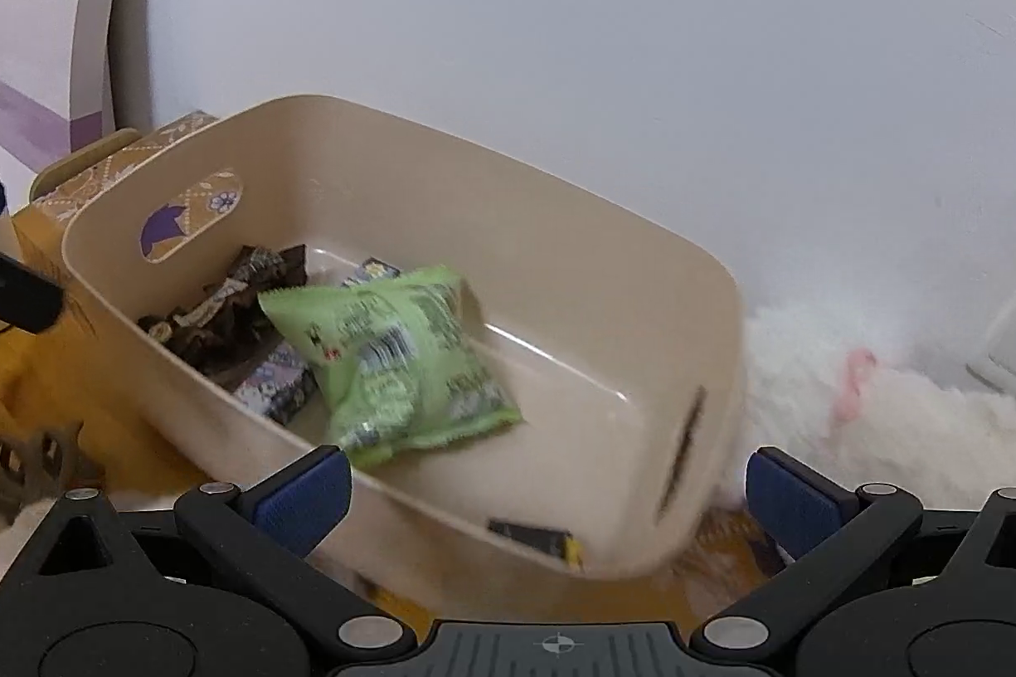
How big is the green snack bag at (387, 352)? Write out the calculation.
Physical span ≈ 9.0 cm
Edge pixels: (359, 280), (425, 451)
Span in pixels = sqrt((425 - 359)^2 + (451 - 280)^2) = 183 px
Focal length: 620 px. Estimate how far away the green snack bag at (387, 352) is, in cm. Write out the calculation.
Distance = focal length * physical span / span in pixels = 620 * 9.0 / 183 = 30.5 cm
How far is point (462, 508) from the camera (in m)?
0.302
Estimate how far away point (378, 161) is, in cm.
35.3
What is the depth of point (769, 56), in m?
0.314
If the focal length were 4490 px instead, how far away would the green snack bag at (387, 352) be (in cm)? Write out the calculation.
Distance = focal length * physical span / span in pixels = 4490 * 9.0 / 183 = 220.8 cm
